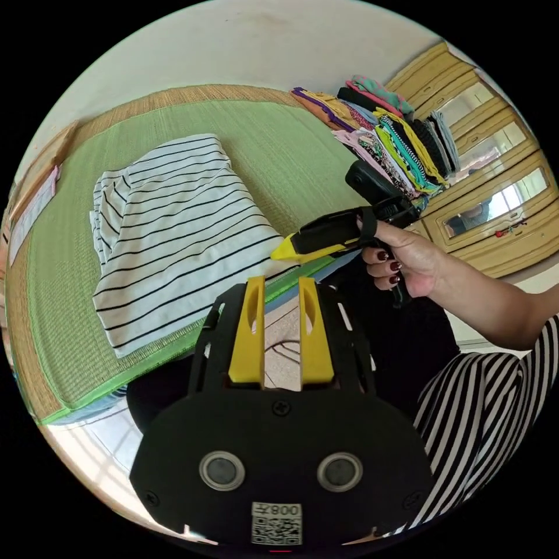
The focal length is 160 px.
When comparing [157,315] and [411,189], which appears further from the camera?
[411,189]

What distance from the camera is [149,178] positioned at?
297mm

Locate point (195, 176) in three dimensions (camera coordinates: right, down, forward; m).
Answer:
(-0.230, -0.288, 0.349)

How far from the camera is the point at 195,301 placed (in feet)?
0.89

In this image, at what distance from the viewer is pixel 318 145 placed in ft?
2.05

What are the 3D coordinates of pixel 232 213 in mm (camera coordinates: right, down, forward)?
(-107, -156, 334)

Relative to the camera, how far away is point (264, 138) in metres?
0.50

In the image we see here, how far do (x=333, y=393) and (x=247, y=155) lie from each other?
2.068 ft

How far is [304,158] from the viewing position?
1.788 feet

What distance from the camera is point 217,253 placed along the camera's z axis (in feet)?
0.99

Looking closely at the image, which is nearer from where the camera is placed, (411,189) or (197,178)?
(197,178)

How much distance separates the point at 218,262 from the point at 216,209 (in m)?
0.14

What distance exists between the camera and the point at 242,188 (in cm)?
35.9

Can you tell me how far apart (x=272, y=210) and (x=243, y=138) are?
0.37 meters

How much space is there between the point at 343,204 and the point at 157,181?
23.90 inches

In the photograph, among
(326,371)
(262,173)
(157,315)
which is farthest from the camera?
(262,173)

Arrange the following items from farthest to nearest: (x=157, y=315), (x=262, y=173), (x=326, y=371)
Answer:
(x=262, y=173)
(x=157, y=315)
(x=326, y=371)

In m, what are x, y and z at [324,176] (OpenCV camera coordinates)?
(0.173, -0.425, 0.555)

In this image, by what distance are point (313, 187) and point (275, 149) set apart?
222 mm

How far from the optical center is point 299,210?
1.479 ft

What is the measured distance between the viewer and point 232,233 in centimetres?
31.8

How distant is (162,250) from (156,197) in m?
0.15

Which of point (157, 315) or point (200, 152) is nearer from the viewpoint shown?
point (157, 315)
